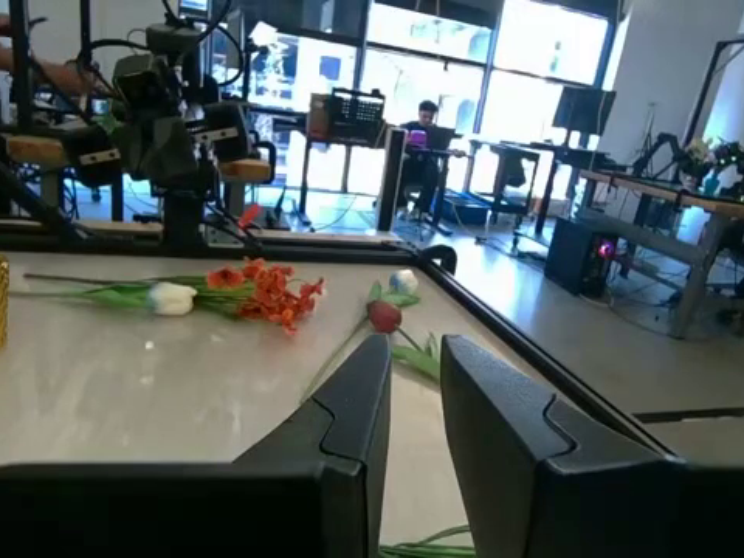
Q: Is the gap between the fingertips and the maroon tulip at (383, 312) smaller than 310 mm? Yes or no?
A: No.
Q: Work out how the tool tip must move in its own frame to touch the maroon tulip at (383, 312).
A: 7 mm left, 175 mm down, 405 mm forward.
